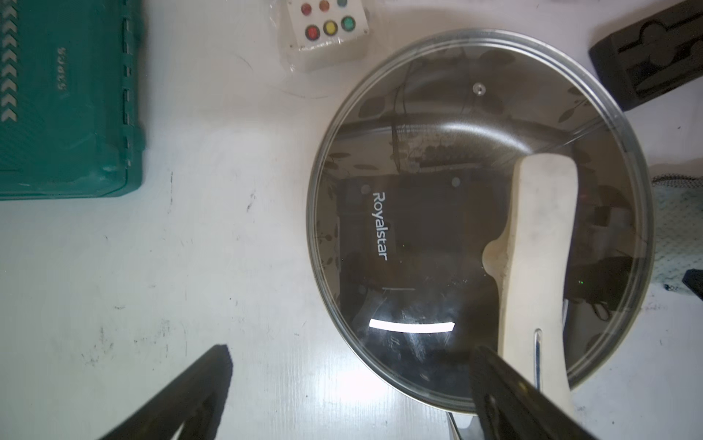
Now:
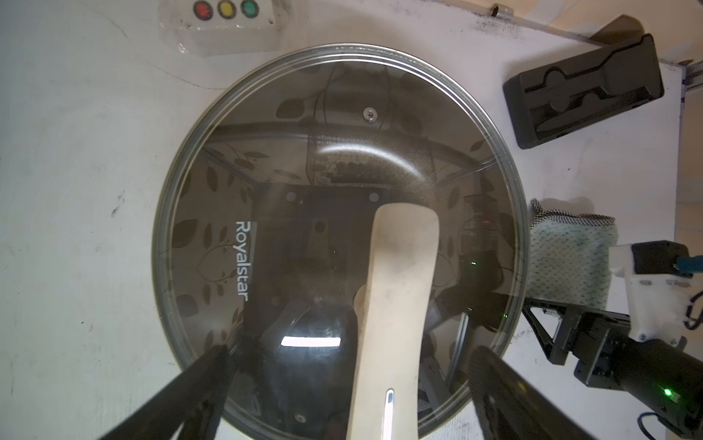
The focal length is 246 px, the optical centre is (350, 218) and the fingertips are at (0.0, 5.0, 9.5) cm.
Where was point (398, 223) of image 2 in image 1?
[539, 170]
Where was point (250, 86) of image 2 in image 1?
[365, 86]
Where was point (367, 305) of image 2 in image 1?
[512, 249]
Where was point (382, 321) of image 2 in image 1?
[528, 262]
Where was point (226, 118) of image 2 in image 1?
[346, 118]
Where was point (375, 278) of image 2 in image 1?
[520, 222]
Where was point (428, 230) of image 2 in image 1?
[567, 175]
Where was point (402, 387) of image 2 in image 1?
[549, 327]
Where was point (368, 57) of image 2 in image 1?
[464, 41]
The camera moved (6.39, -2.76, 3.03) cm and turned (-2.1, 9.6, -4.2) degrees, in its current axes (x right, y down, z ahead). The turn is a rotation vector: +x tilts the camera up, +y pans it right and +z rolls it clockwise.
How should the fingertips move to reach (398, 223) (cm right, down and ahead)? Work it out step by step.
Match in image 1: (539, 170)
Lens distortion: small
Corrected for the turn = (539, 170) rotated by (2.1, -9.6, 4.2) degrees = (484, 177)
Disparity in x = 484 - 398 = 86 px
Pixels from centre = 484 - 350 = 134 px
Depth = (focal length * move right - pixels from centre * move ahead) / disparity = (246 * 6.39 - 134 * 3.03) / 86 = (1571.94 - 406.02) / 86 = 1165.92 / 86 = 13.6 cm
Right of the camera = (x - centre x) * depth / focal length = (398 - 350) * 13.6 / 246 = 2.7 cm
Down from the camera = (y - centre y) * depth / focal length = (223 - 218) * 13.6 / 246 = 0.3 cm
From the fingertips = (right, down, depth) - fingertips = (2.7, 0.3, 13.6) - (0.0, 5.0, 9.5) = (2.7, -4.7, 4.1) cm
If I closed now, would that point be between the fingertips? no
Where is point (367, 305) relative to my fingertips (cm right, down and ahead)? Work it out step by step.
Match in image 1: (512, 249)
Lens distortion: small
Corrected for the turn = (512, 249) rotated by (2.1, -9.6, 4.2) degrees = (456, 247)
Disparity in x = 456 - 367 = 89 px
Pixels from centre = 456 - 350 = 106 px
Depth = (focal length * move right - pixels from centre * move ahead) / disparity = (246 * 6.39 - 106 * 3.03) / 89 = (1571.94 - 321.18) / 89 = 1250.76 / 89 = 14.1 cm
Right of the camera ~ 1.0 cm
Down from the camera ~ 4.7 cm
From the fingertips = (right, down, depth) - fingertips = (1.0, 4.7, 14.1) - (0.0, 5.0, 9.5) = (1.0, -0.3, 4.6) cm
If I closed now, would that point be between the fingertips? no
